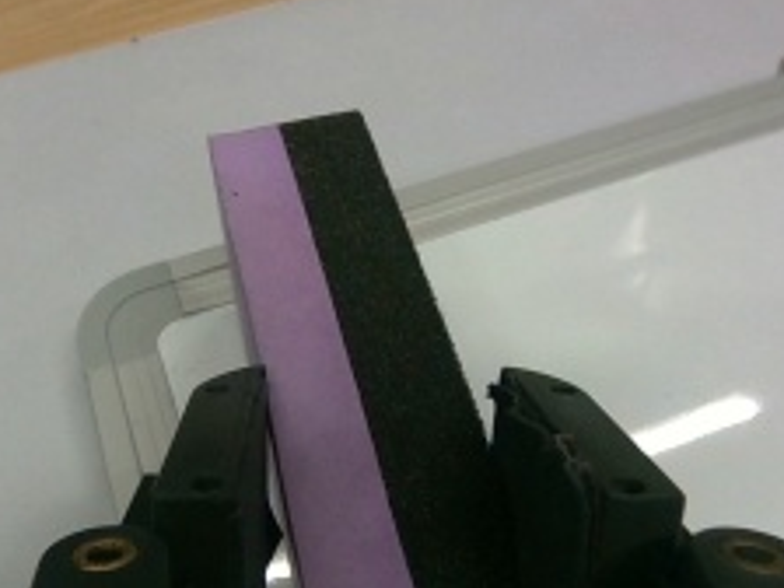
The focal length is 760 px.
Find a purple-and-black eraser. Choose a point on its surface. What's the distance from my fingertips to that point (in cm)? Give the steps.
Where the fingertips would meet: pixel (376, 457), depth: about 11.4 cm
Purple-and-black eraser: pixel (365, 460), depth: about 8.7 cm
Forward = object depth - fingertip depth = 8.7 - 11.4 = -2.7 cm
Right of the fingertips: about -0.3 cm
Down from the fingertips: about -0.1 cm
Total distance = sqrt(forward^2 + right^2 + down^2) = sqrt((-2.7)^2 + (-0.3)^2 + (-0.1)^2) = 2.7 cm
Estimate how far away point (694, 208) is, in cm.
18.2
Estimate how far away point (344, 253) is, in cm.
10.2
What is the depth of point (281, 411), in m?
0.090
